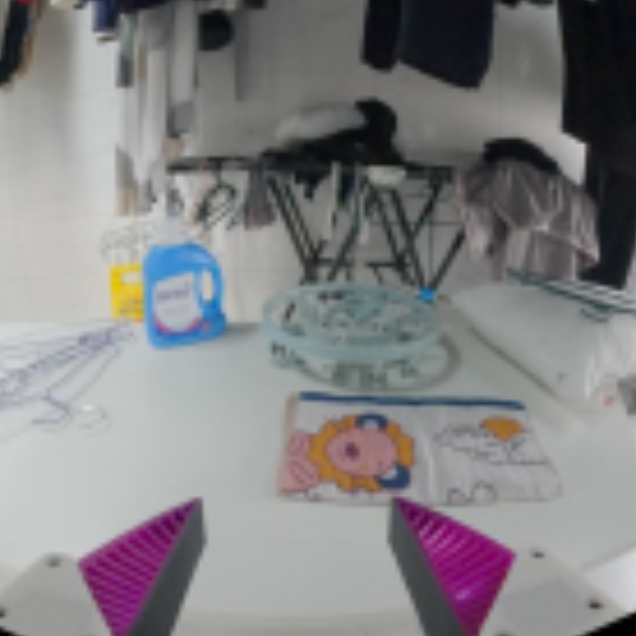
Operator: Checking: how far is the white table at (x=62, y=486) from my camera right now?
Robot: ~37.2 centimeters
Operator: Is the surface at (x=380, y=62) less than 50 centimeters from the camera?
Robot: No
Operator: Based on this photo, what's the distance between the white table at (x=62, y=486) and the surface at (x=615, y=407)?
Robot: ~86.5 centimeters
